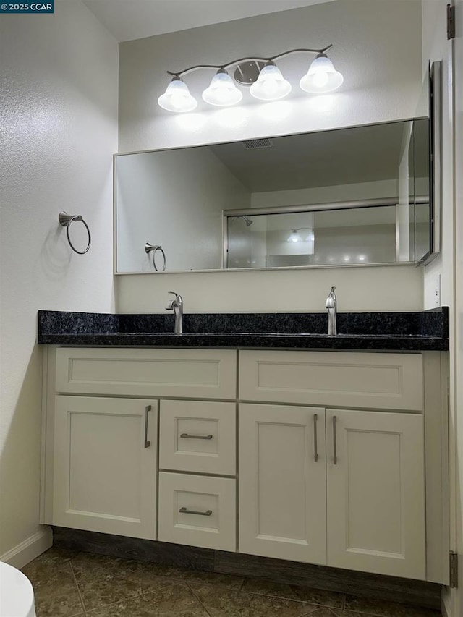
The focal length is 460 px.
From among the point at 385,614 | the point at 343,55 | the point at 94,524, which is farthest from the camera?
the point at 343,55

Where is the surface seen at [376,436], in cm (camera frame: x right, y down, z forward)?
(48, 42, 151)

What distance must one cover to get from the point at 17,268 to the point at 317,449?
132 cm

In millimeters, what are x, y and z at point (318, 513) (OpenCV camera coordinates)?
(294, 691, 1538)

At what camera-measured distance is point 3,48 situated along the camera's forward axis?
1737 millimetres

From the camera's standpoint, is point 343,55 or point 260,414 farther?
point 343,55

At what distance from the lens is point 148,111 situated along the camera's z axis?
250cm

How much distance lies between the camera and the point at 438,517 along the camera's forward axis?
1447 mm

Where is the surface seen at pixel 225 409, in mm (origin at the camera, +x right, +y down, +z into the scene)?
(-22, 364, 1649)

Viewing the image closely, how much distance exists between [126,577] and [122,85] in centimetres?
241

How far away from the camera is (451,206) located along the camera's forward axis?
1.46 m

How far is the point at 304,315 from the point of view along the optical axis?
220 cm

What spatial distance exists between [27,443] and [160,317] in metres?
0.89

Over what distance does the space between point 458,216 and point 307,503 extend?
3.44ft

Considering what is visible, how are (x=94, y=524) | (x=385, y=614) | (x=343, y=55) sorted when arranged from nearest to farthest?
(x=385, y=614) < (x=94, y=524) < (x=343, y=55)

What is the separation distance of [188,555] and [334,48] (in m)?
2.36

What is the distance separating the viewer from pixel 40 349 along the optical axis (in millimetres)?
1913

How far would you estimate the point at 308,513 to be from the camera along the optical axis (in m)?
1.55

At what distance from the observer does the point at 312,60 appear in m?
2.25

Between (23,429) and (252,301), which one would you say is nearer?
(23,429)

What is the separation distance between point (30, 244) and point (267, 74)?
1.37 metres

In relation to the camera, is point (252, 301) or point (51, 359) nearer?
point (51, 359)

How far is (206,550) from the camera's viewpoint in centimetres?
172
